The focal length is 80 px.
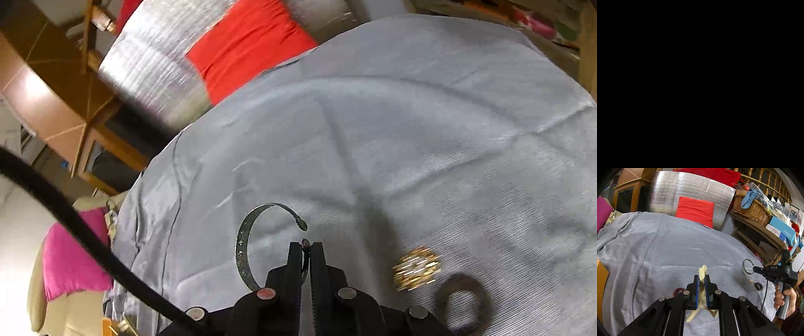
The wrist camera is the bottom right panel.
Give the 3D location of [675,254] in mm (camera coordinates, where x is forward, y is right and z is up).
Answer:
(305, -100, 9)

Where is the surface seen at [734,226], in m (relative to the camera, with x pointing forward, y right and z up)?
(1.034, 0.508, 0.448)

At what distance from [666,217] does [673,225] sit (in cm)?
9.8

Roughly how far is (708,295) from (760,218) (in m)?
0.821

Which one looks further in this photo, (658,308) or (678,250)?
(678,250)

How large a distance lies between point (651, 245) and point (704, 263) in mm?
246

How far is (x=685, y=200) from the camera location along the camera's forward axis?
0.688m

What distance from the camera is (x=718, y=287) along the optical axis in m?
0.236

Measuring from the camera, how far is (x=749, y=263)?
41.0cm

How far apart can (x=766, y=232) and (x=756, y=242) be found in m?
0.415

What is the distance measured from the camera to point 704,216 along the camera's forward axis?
730 millimetres

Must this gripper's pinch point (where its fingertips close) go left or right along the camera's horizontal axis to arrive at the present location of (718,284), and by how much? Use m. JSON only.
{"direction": "right", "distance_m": 0.058}

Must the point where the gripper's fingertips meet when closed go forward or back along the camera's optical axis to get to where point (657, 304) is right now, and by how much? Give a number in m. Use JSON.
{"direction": "back", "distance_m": 0.073}

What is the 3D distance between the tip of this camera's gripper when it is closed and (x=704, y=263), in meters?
0.172

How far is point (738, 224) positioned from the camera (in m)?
0.975

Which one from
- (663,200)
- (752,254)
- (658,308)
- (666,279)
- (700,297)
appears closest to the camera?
(658,308)

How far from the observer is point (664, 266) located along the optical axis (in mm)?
246

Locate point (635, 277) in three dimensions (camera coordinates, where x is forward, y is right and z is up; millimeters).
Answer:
(174, -196, -62)

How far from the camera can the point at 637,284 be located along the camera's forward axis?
164 mm

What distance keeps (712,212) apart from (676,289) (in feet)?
2.845

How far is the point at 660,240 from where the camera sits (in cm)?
35.7

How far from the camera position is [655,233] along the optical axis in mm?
401

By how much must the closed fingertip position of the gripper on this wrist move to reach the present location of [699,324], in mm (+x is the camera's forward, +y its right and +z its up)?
(7, -2, -122)

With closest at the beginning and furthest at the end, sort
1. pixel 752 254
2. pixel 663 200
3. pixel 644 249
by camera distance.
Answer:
pixel 644 249, pixel 752 254, pixel 663 200

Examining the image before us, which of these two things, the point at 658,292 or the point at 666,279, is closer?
the point at 658,292

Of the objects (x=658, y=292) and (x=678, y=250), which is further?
(x=678, y=250)

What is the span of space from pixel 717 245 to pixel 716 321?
0.394 m
